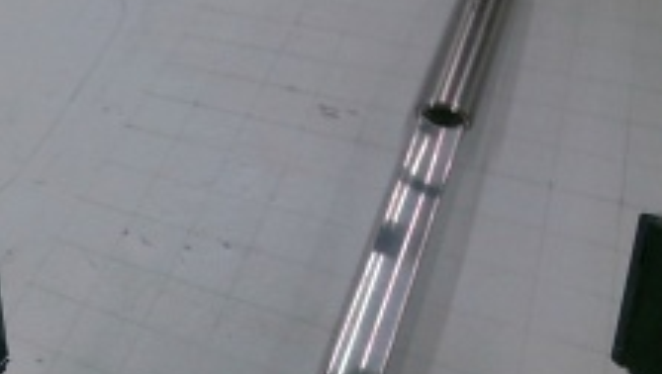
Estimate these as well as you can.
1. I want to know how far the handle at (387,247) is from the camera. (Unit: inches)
9.2 inches.
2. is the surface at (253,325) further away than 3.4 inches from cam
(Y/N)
Y
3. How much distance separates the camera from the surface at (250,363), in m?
It's roughly 0.207 metres from the lens.
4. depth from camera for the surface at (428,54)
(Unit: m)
Looks like 0.291 metres.
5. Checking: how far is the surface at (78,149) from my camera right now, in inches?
The depth is 10.2 inches.
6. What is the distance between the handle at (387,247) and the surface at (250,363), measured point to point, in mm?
Estimated: 64 millimetres.
